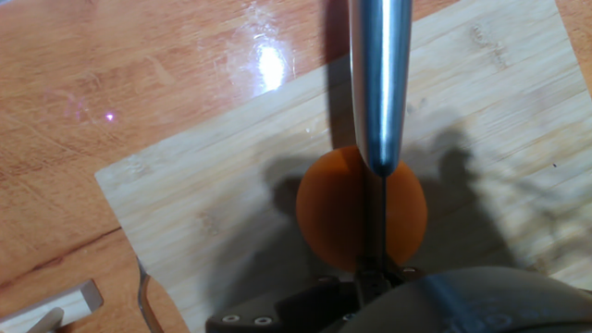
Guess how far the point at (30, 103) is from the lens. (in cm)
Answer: It's roughly 29.0cm from the lens.
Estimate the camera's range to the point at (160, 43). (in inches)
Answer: Somewhere near 11.5in.
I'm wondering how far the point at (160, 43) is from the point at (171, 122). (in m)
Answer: Around 0.054m, point to point.
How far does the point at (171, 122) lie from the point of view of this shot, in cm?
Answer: The camera is 29.7cm from the point at (171, 122).
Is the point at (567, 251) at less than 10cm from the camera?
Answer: No
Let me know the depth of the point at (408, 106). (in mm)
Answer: 287mm.
